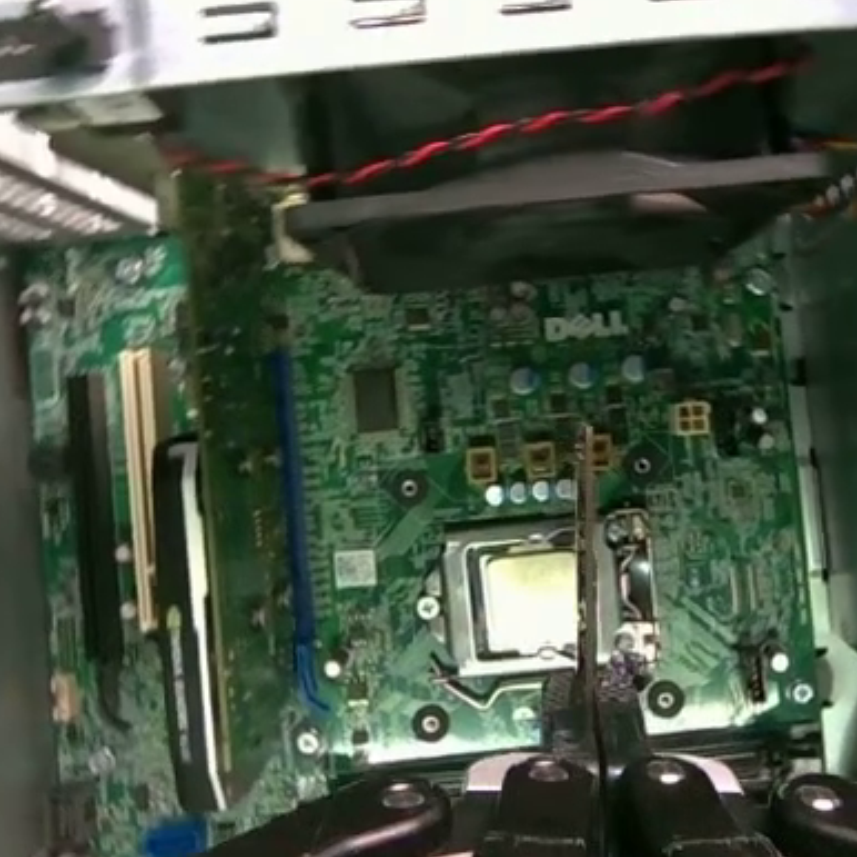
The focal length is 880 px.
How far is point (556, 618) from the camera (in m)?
0.276
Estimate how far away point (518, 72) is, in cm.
14.0
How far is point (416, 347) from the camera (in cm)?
28.5
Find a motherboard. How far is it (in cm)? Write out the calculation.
Position in the image: (307, 476)
Edge pixels: (45, 542), (794, 467)
Size in pixels = √((794 − 45)² + (542 − 467)²) = 753 px
Real size ≈ 24.3 cm
Distance = focal length × real size / size in pixels = 880 × 24.3 / 753 = 28.4 cm
